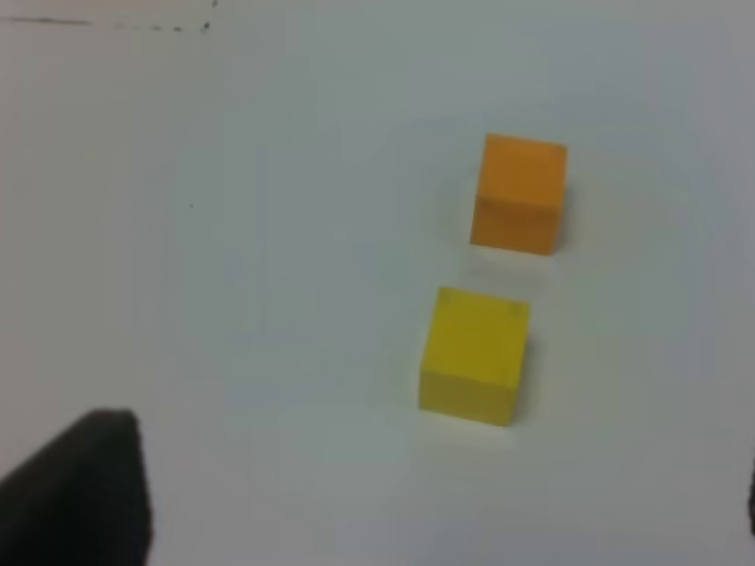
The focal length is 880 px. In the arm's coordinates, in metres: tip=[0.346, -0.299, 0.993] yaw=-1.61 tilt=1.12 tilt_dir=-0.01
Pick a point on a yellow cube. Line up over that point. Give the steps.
Yellow cube: pixel (474, 354)
Going straight down, the gripper lands: below the image
Offset right in the image ≈ 0.022 m
Offset up in the image ≈ 0.139 m
Image right, in the arm's axes = (cos(yaw), sin(yaw)) = (cos(-1.61), sin(-1.61)) = (-0.039, -0.999)
Image up, in the arm's axes = (-sin(yaw), cos(yaw)) = (0.999, -0.039)
Move = offset right × image right + offset up × image up = 0.022 × (-0.039, -0.999) + 0.139 × (0.999, -0.039) = (0.138, -0.027) m
Goal = tip + move = (0.346, -0.299) + (0.138, -0.027) = (0.484, -0.326) m
Length of the move = √(0.138² + (-0.027)²) = 0.141 m
Lined up already (within 0.02 m)? 0.141 ≥ 0.02, so no
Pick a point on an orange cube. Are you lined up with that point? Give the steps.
Orange cube: pixel (521, 192)
Going straight down, the gripper lands: below the image
Offset right in the image ≈ 0.049 m
Offset up in the image ≈ 0.225 m
Image right, in the arm's axes = (cos(yaw), sin(yaw)) = (cos(-1.61), sin(-1.61)) = (-0.039, -0.999)
Image up, in the arm's axes = (-sin(yaw), cos(yaw)) = (0.999, -0.039)
Move = offset right × image right + offset up × image up = 0.049 × (-0.039, -0.999) + 0.225 × (0.999, -0.039) = (0.223, -0.058) m
Goal = tip + move = (0.346, -0.299) + (0.223, -0.058) = (0.569, -0.357) m
Length of the move = √(0.223² + (-0.058)²) = 0.230 m
Lined up (within 0.02 m)? 0.230 ≥ 0.02, so no
